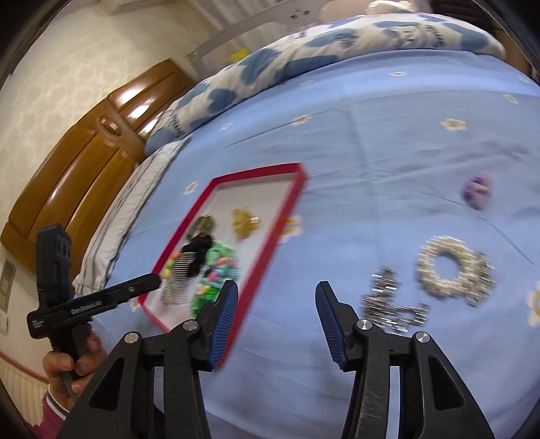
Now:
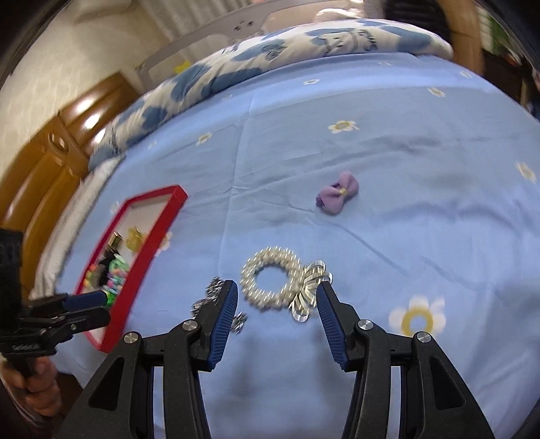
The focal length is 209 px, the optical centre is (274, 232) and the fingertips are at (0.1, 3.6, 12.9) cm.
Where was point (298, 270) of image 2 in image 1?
[473, 259]
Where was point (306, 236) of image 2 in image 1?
[464, 228]
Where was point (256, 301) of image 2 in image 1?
[440, 290]
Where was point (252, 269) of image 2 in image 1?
[430, 257]
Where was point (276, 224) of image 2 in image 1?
[433, 213]
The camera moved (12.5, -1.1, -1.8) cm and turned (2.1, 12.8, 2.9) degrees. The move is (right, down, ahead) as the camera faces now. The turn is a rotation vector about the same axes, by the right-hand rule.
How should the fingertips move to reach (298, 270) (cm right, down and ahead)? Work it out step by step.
Same point in image 1: (473, 259)
Lens distortion: too large to triangulate
Depth by eye ≈ 17.7 cm
Right of the camera = (x - centre x) * depth / focal length = (298 - 274) * 17.7 / 209 = 2.0 cm
Down from the camera = (y - centre y) * depth / focal length = (270 - 232) * 17.7 / 209 = 3.2 cm
From the fingertips = (right, down, depth) - fingertips = (2.0, 3.2, 17.7) - (0.1, 3.6, 12.9) = (1.9, -0.4, 4.8) cm
Between the fingers? no
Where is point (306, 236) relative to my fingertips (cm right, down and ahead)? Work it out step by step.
Same point in image 1: (464, 228)
Lens distortion: too large to triangulate
Depth by eye ≈ 20.4 cm
Right of the camera = (x - centre x) * depth / focal length = (306 - 274) * 20.4 / 209 = 3.1 cm
Down from the camera = (y - centre y) * depth / focal length = (236 - 232) * 20.4 / 209 = 0.4 cm
From the fingertips = (right, down, depth) - fingertips = (3.1, 0.4, 20.4) - (0.1, 3.6, 12.9) = (3.0, -3.2, 7.5) cm
Between the fingers? no
